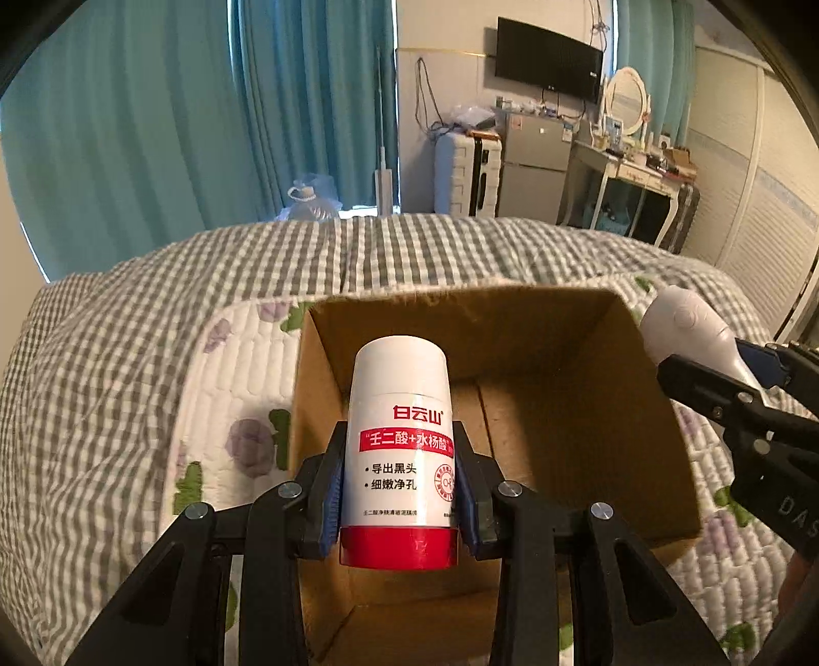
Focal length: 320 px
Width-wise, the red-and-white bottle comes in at 31 millimetres.
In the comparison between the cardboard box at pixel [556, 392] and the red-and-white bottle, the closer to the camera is the red-and-white bottle.
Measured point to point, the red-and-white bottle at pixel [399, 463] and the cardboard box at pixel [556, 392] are 230 millimetres apart.
